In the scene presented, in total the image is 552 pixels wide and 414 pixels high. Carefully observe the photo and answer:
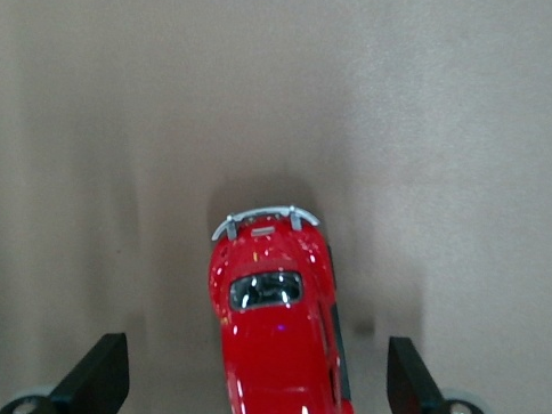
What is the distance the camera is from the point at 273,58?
0.164m

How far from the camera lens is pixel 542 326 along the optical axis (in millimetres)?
169

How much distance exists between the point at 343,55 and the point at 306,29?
0.056 ft

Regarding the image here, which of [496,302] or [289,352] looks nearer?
[289,352]

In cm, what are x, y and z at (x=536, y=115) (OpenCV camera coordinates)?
(9.7, -3.4, 15.9)

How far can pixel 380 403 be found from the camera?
178 mm

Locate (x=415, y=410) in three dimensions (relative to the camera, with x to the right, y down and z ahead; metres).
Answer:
(0.037, 0.054, 0.117)

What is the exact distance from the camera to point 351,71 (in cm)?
16.2

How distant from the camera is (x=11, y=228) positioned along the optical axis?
18.2 cm

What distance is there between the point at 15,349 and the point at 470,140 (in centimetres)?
20.2

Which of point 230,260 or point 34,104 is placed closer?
point 230,260

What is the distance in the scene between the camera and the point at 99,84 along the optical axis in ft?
0.563

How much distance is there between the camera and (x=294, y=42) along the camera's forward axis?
163 millimetres

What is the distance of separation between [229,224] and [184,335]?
5.3 centimetres

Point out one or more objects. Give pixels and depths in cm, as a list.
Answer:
- red car (279, 346): 14.1 cm

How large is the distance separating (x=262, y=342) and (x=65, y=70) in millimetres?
128

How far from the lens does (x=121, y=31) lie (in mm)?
168
